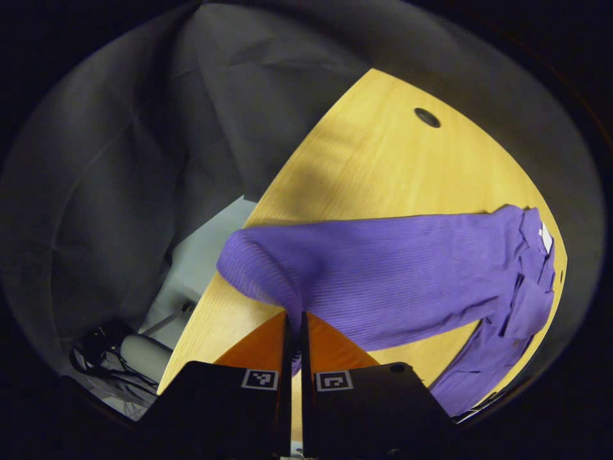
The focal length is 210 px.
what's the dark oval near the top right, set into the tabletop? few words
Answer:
a hole in the tabletop
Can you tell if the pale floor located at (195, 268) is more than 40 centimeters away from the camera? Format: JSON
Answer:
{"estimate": true}
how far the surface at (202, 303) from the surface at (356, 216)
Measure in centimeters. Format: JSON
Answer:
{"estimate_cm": 17.0}
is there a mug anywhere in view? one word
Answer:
No
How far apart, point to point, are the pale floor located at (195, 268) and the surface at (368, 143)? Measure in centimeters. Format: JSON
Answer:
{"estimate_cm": 77.8}
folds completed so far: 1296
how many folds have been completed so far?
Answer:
1296 folds have been completed so far.
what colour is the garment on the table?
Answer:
The garment is purple.
